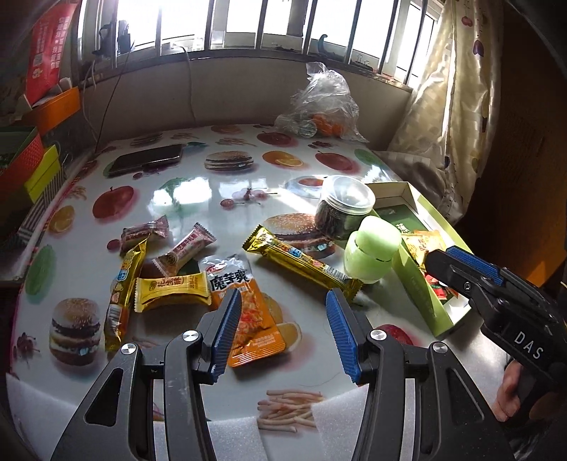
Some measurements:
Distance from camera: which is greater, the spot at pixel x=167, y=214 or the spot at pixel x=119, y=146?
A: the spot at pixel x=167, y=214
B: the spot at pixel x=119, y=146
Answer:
B: the spot at pixel x=119, y=146
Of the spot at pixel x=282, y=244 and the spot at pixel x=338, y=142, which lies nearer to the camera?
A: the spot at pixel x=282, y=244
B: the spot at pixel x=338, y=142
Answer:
A: the spot at pixel x=282, y=244
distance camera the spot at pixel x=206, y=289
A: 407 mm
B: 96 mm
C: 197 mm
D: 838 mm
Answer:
C: 197 mm
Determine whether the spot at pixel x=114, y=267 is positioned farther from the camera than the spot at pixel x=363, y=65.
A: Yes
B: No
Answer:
B: No
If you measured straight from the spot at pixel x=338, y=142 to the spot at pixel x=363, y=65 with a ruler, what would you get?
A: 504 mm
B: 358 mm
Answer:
B: 358 mm
